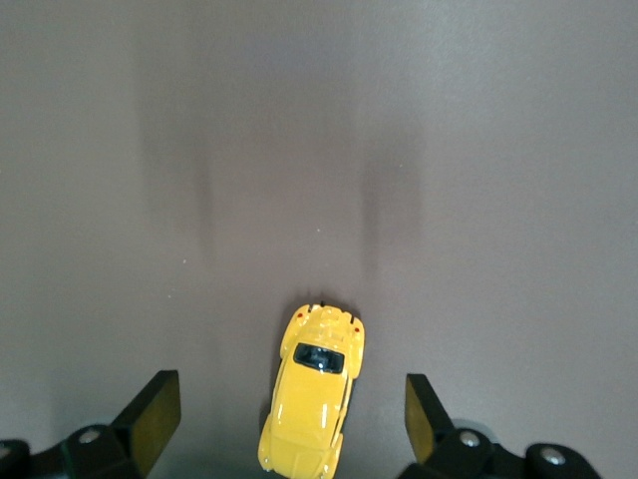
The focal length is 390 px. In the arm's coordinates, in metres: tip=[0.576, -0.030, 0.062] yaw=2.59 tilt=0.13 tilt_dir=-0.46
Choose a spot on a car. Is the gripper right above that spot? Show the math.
Car: pixel (311, 392)
Where the gripper would land: (310, 343)
Error right in the image ≈ 0.000 m
Error up in the image ≈ -0.026 m
Image right, in the arm's axes = (cos(yaw), sin(yaw)) = (cos(2.59), sin(2.59)) = (-0.852, 0.524)
Image up, in the arm's axes = (-sin(yaw), cos(yaw)) = (-0.524, -0.852)
Move = error right · image right + error up · image up = 0.000 · (-0.852, 0.524) + (-0.026) · (-0.524, -0.852) = (0.014, 0.022) m
Target = tip + move = (0.576, -0.030) + (0.014, 0.022) = (0.590, -0.008) m
Length of the move = √(0.014² + 0.022²) = 0.026 m
Lined up (within 0.02 m)? 0.026 ≥ 0.02, so no
